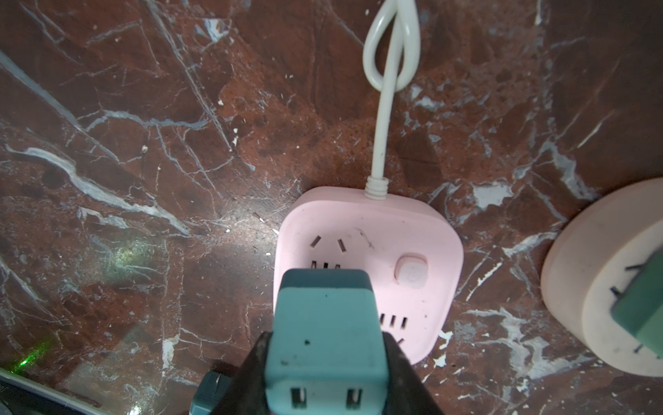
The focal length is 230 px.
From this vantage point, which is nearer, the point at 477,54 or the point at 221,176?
the point at 477,54

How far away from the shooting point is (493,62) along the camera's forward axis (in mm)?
115

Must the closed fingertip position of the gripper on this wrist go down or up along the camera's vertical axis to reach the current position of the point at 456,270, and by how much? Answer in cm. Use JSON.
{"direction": "up", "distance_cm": 2.1}

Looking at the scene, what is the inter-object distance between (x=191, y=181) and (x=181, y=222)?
0.100 feet

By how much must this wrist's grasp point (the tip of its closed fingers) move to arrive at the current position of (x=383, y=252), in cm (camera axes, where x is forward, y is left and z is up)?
(2.6, -3.2, 2.9)

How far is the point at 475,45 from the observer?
0.114 m

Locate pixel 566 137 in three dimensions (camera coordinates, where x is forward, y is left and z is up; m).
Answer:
(0.123, -0.129, 0.035)

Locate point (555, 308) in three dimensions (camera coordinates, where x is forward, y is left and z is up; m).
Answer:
(0.142, -0.142, -0.056)

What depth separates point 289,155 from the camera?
0.139 m

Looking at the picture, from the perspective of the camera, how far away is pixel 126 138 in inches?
5.69

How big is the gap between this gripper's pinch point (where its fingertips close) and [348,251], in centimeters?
4.3

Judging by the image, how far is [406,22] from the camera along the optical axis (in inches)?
4.10

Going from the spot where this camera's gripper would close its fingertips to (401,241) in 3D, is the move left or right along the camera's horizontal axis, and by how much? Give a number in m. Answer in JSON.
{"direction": "right", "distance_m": 0.041}

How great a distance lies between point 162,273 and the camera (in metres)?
0.175

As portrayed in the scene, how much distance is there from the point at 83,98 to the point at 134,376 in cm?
22.5

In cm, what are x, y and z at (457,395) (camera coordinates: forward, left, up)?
(18.9, -10.9, -14.1)

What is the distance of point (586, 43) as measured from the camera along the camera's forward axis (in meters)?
0.110

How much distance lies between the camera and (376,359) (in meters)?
0.076

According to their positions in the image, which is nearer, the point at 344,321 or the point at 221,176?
the point at 344,321

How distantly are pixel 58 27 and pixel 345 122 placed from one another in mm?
165

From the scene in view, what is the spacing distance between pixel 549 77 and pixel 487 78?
0.029 meters

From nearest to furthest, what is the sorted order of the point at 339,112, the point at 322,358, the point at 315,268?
the point at 322,358, the point at 315,268, the point at 339,112

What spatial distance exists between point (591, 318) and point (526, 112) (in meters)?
0.107

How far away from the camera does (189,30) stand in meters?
0.123

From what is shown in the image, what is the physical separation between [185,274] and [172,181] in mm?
66

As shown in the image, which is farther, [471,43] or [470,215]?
[470,215]

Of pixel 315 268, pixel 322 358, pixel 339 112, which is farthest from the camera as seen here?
pixel 339 112
